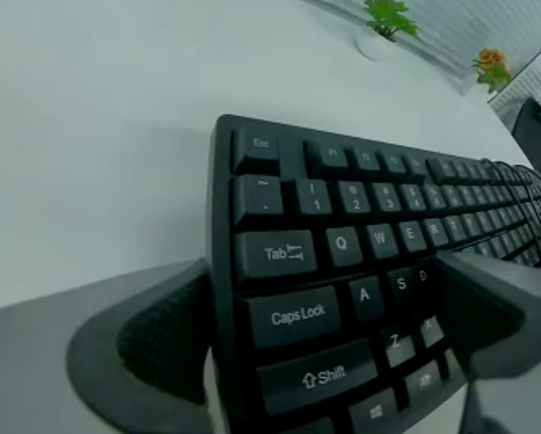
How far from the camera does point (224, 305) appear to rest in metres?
0.097

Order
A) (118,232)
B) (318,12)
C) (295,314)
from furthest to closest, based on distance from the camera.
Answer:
1. (318,12)
2. (118,232)
3. (295,314)

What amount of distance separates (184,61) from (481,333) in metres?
0.254

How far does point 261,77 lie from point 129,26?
131 mm

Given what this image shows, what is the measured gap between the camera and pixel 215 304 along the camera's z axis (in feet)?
0.318

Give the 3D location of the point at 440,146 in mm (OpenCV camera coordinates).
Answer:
(230, -86, 273)

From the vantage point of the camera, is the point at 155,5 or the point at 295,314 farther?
the point at 155,5

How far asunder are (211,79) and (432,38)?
21.72 inches

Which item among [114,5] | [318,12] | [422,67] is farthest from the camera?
[422,67]

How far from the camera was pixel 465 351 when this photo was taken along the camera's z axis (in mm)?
85

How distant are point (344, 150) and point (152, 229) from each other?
11.2cm

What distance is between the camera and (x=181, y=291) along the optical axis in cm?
9.3

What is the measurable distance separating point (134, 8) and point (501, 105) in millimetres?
1184

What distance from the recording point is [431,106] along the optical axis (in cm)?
31.3

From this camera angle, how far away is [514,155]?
401 millimetres

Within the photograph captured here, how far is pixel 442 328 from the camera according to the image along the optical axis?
0.333 feet

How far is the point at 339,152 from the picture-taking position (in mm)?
111

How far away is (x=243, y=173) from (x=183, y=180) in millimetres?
60

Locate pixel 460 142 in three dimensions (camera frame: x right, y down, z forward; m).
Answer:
(0.299, -0.102, 0.303)

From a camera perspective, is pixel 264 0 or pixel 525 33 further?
pixel 525 33

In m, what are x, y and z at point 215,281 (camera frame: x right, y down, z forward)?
(-0.021, 0.025, 0.099)

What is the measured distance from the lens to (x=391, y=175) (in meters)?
0.113

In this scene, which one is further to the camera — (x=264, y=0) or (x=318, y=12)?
(x=318, y=12)
